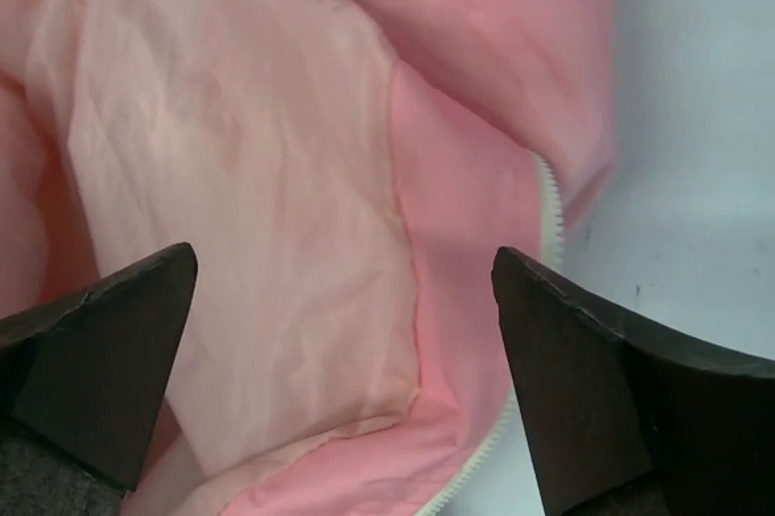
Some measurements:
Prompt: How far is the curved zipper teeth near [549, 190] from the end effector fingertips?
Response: Around 8 centimeters, I'd say.

